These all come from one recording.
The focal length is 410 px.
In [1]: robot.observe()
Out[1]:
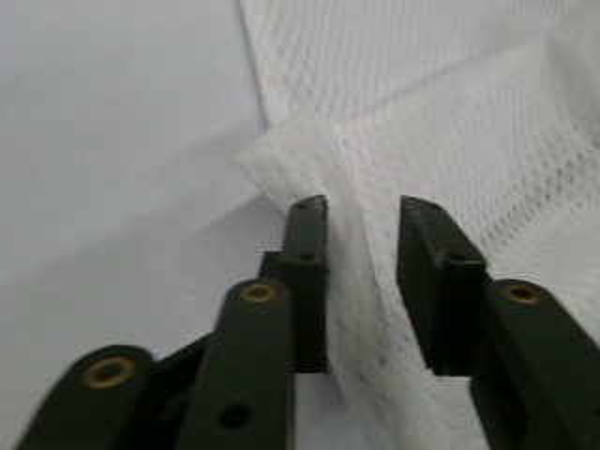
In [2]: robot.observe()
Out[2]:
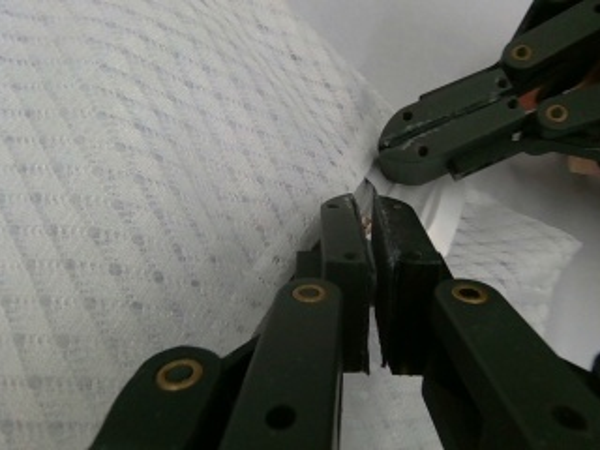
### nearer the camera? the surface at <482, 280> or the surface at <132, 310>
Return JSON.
{"result": "surface at <132, 310>"}

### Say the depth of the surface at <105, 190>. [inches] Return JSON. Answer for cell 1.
{"result_in": 5.4}

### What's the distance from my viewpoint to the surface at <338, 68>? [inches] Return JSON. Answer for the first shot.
{"result_in": 7.5}

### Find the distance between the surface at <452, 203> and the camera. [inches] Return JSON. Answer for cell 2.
{"result_in": 5.8}

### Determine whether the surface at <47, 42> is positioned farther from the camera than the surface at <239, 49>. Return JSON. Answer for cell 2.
{"result": false}

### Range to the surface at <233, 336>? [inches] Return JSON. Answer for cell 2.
{"result_in": 3.9}

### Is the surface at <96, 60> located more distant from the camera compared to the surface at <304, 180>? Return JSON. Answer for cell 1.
{"result": true}

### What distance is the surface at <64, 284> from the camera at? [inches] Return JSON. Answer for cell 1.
{"result_in": 4.8}

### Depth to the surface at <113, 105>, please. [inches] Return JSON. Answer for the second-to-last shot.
{"result_in": 5.9}

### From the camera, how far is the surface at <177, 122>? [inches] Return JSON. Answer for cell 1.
{"result_in": 6.1}

